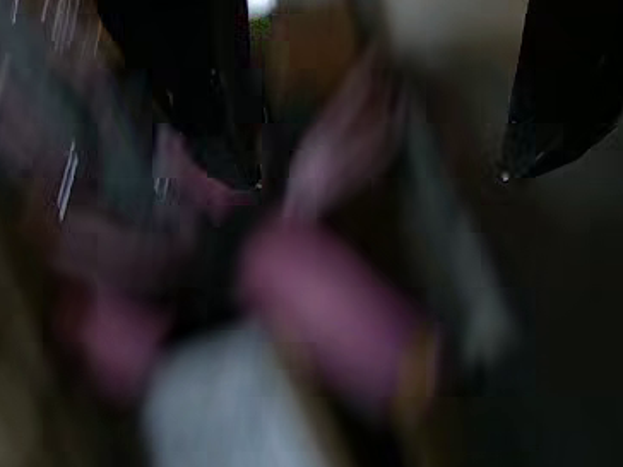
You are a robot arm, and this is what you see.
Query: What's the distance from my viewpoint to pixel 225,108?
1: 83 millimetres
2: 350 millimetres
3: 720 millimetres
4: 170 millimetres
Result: 1
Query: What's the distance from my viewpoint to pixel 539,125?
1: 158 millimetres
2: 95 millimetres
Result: 2
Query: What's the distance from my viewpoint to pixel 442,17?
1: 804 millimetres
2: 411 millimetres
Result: 1
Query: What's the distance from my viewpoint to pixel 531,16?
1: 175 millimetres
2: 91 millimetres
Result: 2
